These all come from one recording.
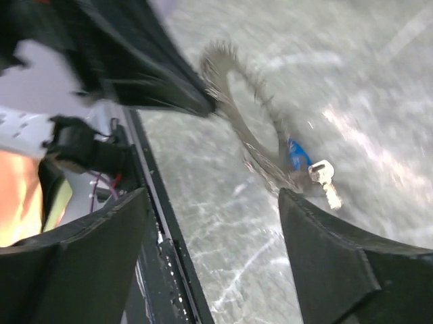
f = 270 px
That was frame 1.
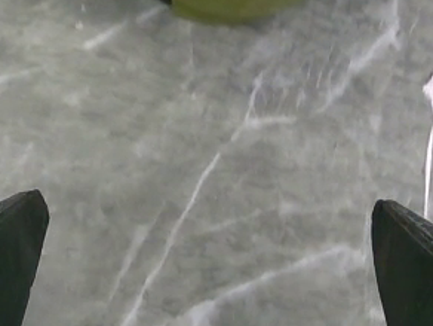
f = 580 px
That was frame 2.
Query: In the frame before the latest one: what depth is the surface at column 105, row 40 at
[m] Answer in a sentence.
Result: The camera is 0.175 m from the surface at column 105, row 40.
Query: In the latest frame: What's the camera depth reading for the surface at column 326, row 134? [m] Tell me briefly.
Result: 0.299 m from the camera.
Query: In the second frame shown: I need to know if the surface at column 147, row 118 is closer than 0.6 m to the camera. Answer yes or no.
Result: yes
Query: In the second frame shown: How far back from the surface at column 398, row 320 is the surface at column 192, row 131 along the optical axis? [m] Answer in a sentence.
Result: The surface at column 192, row 131 is farther by 0.146 m.
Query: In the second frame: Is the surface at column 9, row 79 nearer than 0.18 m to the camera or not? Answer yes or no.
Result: no
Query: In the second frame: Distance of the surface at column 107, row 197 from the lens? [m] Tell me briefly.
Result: Roughly 0.252 m from the viewpoint.
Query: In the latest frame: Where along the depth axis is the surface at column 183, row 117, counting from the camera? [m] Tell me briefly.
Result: 0.273 m, roughly.
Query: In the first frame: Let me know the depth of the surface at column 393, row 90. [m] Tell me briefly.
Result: 0.265 m, roughly.
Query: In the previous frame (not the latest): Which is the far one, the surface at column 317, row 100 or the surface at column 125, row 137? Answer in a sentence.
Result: The surface at column 125, row 137 is further.
